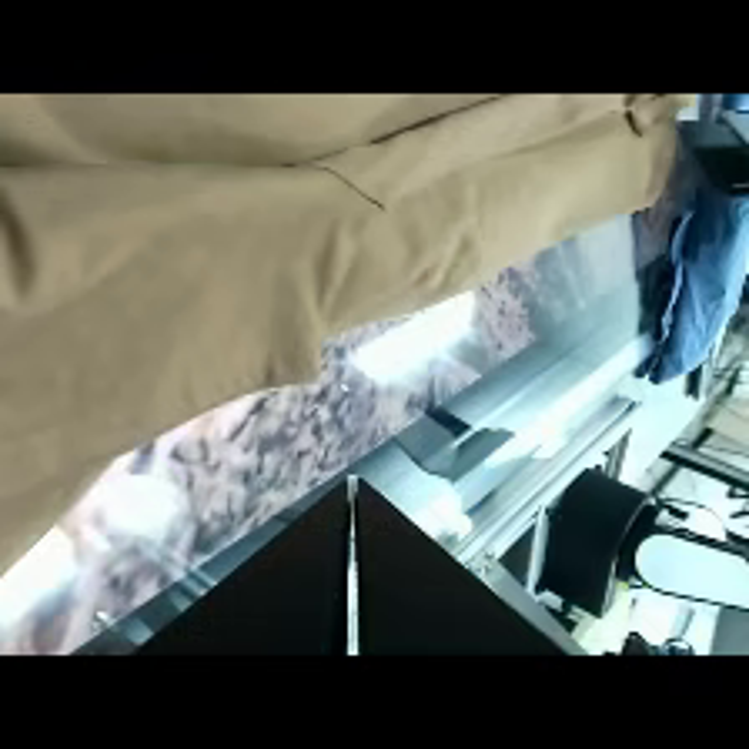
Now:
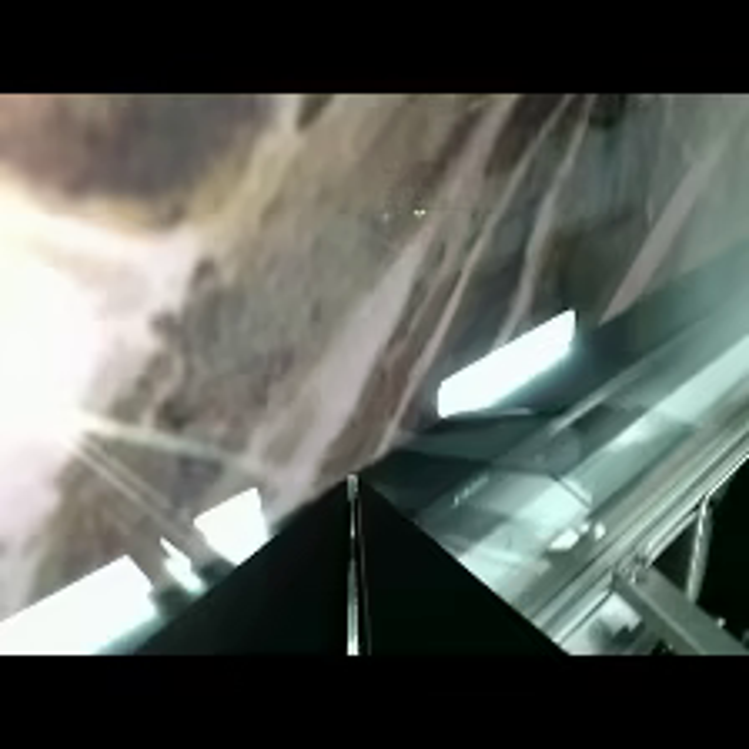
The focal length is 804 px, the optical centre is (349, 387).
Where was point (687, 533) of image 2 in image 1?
[527, 536]
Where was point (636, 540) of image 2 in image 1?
[488, 540]
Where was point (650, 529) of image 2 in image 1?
[499, 532]
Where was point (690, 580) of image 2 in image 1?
[532, 565]
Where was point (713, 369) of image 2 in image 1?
[553, 409]
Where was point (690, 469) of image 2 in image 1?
[533, 484]
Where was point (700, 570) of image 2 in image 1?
[540, 557]
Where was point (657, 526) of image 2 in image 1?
[504, 529]
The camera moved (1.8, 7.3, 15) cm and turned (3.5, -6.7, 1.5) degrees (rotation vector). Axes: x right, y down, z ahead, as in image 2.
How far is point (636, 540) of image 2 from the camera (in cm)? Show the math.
Same point in image 1: (488, 540)
Lens distortion: small
Corrected for the turn = (488, 540) rotated by (-3.5, 6.7, -1.5) degrees = (595, 592)
Parallax in y = 592 - 540 = 52 px
Pixels from centre = 592 - 387 = 205 px
Depth = (focal length × move down - pixels from centre × move ahead) / parallax = (804 × 7.3 - 205 × 15) / 52 = (5869.2 - 3075) / 52 = 2794.2 / 52 = 53.7 cm
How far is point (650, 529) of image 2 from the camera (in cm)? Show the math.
Same point in image 1: (499, 532)
Lens distortion: small
Corrected for the turn = (499, 532) rotated by (-3.5, 6.7, -1.5) degrees = (606, 583)
Parallax in y = 583 - 529 = 54 px
Pixels from centre = 583 - 387 = 196 px
Depth = (focal length × move down - pixels from centre × move ahead) / parallax = (804 × 7.3 - 196 × 15) / 54 = (5869.2 - 2940) / 54 = 2929.2 / 54 = 54.2 cm
